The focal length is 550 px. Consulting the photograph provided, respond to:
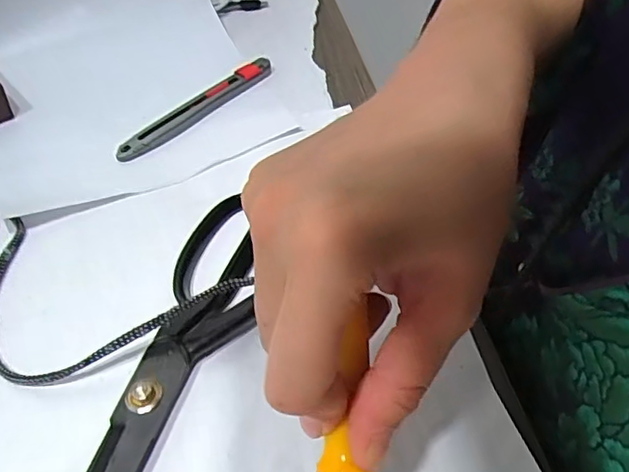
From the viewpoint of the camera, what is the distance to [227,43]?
48.8 centimetres

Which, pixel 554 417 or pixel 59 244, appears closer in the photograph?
pixel 554 417

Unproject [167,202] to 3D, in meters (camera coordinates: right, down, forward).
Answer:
(-0.092, -0.021, 0.343)

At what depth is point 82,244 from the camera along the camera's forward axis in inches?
12.55

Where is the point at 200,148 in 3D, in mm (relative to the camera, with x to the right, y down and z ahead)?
(-77, -60, 373)

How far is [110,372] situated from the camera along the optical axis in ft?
0.87

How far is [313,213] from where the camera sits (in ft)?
0.49

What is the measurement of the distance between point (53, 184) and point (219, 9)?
0.26 metres

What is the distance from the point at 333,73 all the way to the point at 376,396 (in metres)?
0.33

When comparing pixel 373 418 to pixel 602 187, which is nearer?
pixel 373 418

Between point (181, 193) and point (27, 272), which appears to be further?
point (181, 193)

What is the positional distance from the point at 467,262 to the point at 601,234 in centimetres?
7.5

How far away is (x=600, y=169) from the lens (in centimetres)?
21.3

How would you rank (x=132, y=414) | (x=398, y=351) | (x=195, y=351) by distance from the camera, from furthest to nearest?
(x=195, y=351), (x=132, y=414), (x=398, y=351)

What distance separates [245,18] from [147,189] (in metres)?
0.25

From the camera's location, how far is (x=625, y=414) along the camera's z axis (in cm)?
19.1

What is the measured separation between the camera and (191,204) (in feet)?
1.12

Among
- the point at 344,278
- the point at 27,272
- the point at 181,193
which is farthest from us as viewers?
the point at 181,193

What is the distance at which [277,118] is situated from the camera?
15.81 inches

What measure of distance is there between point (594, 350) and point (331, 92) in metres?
0.29

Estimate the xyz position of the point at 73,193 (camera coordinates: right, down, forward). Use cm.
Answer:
(-14.8, -2.6, 33.6)

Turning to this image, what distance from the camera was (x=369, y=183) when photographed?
154 millimetres
